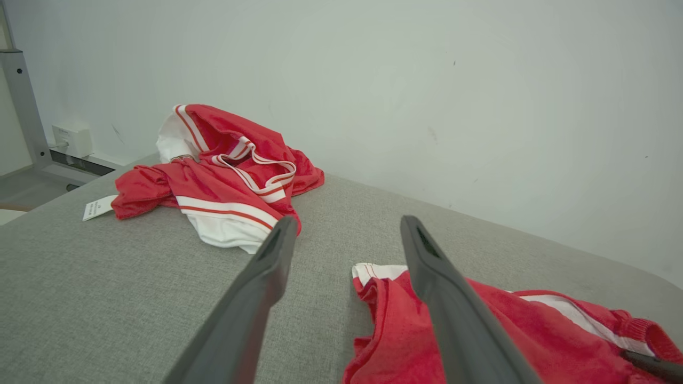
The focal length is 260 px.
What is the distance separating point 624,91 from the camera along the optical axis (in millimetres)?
578

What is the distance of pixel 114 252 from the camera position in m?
0.218

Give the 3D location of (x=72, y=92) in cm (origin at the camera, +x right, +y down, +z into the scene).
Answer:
(-78.7, -32.8, 71.9)

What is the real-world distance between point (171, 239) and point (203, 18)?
619mm

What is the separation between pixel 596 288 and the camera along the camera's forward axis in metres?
0.351

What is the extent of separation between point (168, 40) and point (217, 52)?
5.15 inches

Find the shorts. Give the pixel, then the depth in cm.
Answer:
(565,330), 20.2 cm

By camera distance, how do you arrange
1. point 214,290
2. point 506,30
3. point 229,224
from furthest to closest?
point 506,30 → point 229,224 → point 214,290

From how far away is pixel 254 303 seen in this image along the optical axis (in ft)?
0.226

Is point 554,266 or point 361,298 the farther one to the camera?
point 554,266

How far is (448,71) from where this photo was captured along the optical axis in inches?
23.77

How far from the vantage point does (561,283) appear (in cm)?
33.4

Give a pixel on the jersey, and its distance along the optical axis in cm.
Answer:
(229,175), 27.1 cm

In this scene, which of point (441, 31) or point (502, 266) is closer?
point (502, 266)

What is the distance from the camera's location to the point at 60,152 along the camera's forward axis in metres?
0.786

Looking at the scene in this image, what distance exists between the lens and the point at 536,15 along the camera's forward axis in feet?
1.767

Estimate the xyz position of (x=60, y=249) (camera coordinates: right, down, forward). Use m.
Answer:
(-0.238, 0.038, 0.210)

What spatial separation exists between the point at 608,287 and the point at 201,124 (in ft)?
1.960

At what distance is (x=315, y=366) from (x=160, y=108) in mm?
818
